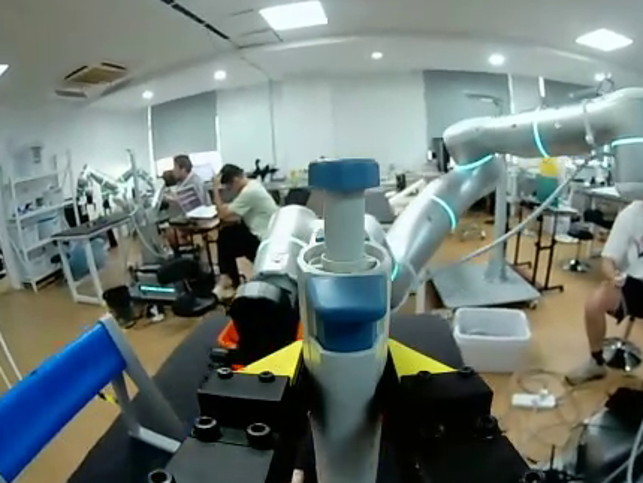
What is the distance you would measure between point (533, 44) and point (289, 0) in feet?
10.30

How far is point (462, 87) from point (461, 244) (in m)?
3.03

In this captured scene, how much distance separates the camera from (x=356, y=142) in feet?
16.95

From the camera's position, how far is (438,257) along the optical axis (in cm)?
327.1

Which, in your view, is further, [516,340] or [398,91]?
[398,91]

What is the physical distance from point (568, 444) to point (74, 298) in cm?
415.4

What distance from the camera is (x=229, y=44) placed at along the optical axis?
3.19m

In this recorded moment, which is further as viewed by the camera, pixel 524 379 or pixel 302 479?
pixel 524 379

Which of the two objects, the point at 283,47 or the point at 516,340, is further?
the point at 283,47

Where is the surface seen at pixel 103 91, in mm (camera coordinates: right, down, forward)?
(-3378, -2199, 3605)

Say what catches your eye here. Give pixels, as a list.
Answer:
- pipette (343,346)

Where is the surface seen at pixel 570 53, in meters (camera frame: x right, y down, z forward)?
(3.393, -2.561, 2.757)

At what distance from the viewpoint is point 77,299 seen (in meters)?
2.65

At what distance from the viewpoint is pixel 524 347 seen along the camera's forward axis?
133.4cm

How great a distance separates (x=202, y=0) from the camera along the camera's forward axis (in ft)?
6.48

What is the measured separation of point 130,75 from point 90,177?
2229mm

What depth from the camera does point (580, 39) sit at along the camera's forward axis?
2.31 metres

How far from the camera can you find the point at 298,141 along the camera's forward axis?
5.24 m
